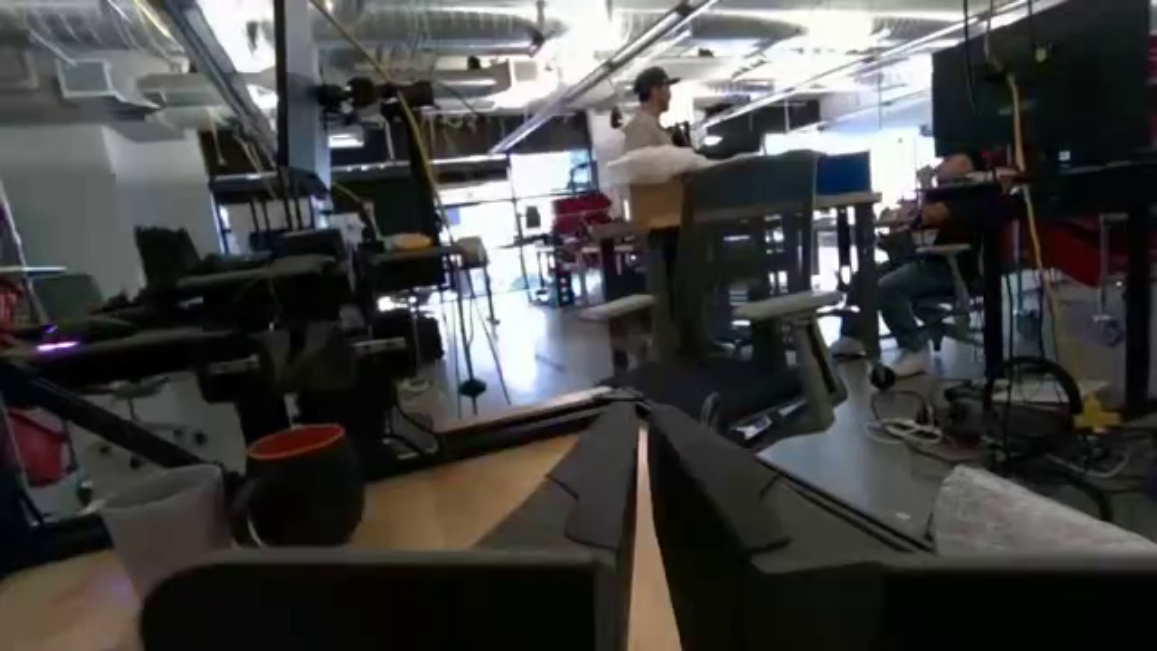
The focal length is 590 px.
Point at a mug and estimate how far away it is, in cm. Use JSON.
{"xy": [299, 503], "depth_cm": 52.9}
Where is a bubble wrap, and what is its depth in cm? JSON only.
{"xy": [995, 516], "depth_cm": 23.3}
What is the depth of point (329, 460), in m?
0.540
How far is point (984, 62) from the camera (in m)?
1.734
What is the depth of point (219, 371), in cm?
53.9
